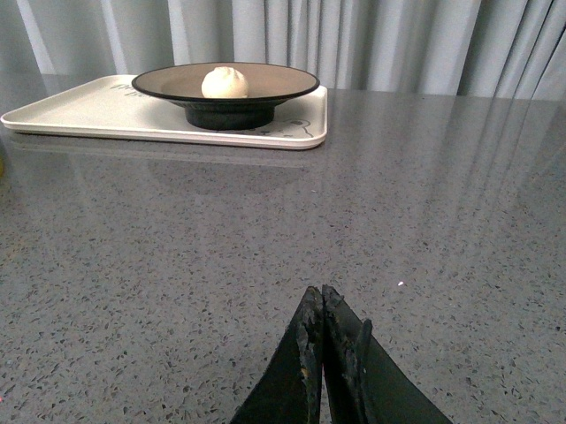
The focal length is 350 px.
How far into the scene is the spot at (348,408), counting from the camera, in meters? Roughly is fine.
0.07 meters or so.

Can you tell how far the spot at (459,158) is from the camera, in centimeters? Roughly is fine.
I'd say 37 centimeters.

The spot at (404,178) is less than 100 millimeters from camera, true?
Nope.

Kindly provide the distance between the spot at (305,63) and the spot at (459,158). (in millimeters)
Roughly 359 millimeters in a straight line.

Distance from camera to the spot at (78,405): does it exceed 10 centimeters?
Yep.

